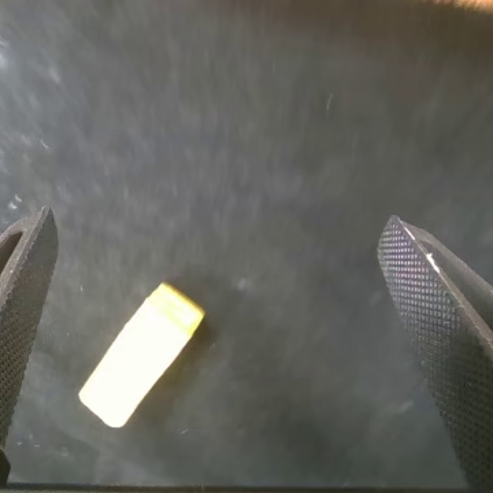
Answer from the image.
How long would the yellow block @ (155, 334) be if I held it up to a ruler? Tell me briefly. Around 0.073m long.
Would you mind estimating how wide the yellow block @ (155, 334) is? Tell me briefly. Close to 0.027m.
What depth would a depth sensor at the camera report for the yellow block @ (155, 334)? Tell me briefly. Looks like 0.207m.
